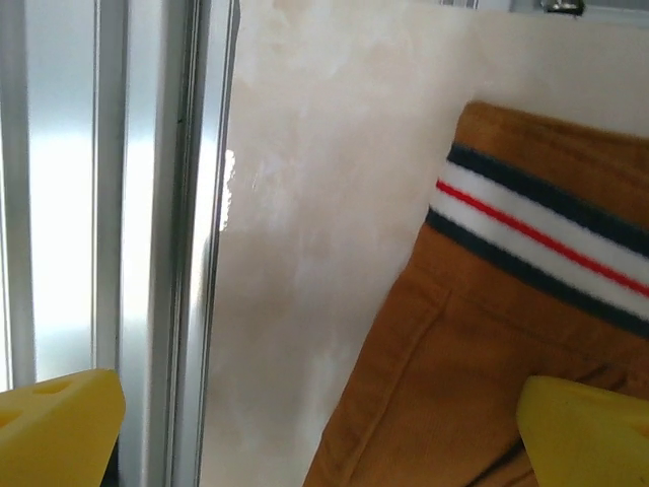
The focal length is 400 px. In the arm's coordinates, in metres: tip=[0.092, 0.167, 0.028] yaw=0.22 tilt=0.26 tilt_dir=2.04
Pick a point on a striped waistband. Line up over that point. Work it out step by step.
Striped waistband: pixel (549, 237)
Spot straight below the gripper: (326, 351)
Error right in the picture ≈ 0.053 m
Error up in the picture ≈ 0.035 m
Picture right, in the arm's axes = (cos(yaw), sin(yaw)) = (cos(0.22), sin(0.22)) = (0.976, 0.218)
Picture up, in the arm's axes = (-sin(yaw), cos(yaw)) = (-0.218, 0.976)
Move = error right × picture right + error up × picture up = 0.053 × (0.976, 0.218) + 0.035 × (-0.218, 0.976) = (0.044, 0.046) m
Goal = tip + move = (0.092, 0.167) + (0.044, 0.046) = (0.136, 0.213) m
Distance to move = √(0.044² + 0.046²) = 0.064 m
Lined up already (within 0.02 m)? 0.064 ≥ 0.02, so no
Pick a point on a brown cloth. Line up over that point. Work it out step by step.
Brown cloth: pixel (462, 330)
Spot straight below the gripper: (326, 351)
Error right in the picture ≈ 0.035 m
Error up in the picture ≈ 0.011 m
Picture right, in the arm's axes = (cos(yaw), sin(yaw)) = (cos(0.22), sin(0.22)) = (0.976, 0.218)
Picture up, in the arm's axes = (-sin(yaw), cos(yaw)) = (-0.218, 0.976)
Move = error right × picture right + error up × picture up = 0.035 × (0.976, 0.218) + 0.011 × (-0.218, 0.976) = (0.032, 0.018) m
Goal = tip + move = (0.092, 0.167) + (0.032, 0.018) = (0.124, 0.185) m
Distance to move = √(0.032² + 0.018²) = 0.037 m
Lined up already (within 0.02 m)? 0.037 ≥ 0.02, so no
